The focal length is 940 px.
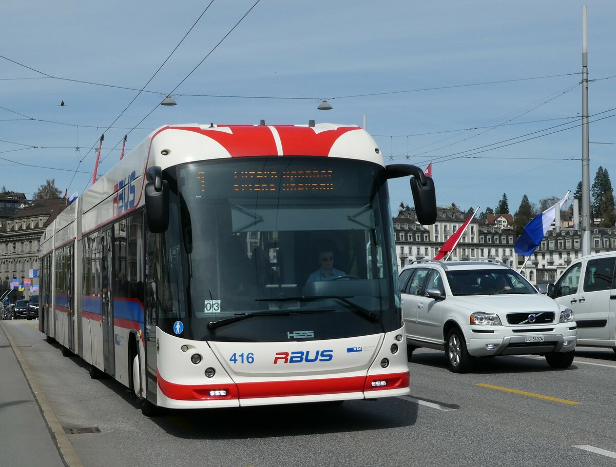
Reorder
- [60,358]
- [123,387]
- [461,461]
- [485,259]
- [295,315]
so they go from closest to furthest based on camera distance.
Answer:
[461,461] < [295,315] < [123,387] < [485,259] < [60,358]

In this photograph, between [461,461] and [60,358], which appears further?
[60,358]

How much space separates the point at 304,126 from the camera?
989 cm

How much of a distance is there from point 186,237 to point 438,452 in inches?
121

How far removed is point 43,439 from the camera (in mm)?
8672

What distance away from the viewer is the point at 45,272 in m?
24.1

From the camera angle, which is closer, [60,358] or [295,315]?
[295,315]

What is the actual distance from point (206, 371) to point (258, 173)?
2005mm

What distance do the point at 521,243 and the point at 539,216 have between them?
97cm

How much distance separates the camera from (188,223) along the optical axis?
8.92m

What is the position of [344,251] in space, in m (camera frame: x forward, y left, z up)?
(9.08, -0.36, -0.17)

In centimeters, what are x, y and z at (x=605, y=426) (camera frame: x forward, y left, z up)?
(909, -288, -187)

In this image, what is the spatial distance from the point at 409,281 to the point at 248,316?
30.8 ft

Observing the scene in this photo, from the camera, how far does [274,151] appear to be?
30.7 ft

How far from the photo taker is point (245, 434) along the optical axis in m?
9.19

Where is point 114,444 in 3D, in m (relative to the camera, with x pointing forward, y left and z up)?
(8.82, 1.82, -1.99)

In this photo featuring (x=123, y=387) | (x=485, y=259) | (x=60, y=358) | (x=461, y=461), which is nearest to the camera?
(x=461, y=461)

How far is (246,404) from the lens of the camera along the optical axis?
858cm

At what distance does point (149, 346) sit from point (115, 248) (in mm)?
2914

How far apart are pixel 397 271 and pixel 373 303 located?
50 centimetres

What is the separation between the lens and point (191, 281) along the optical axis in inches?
345

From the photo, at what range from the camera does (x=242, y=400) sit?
8617 mm

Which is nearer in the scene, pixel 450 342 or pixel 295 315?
pixel 295 315
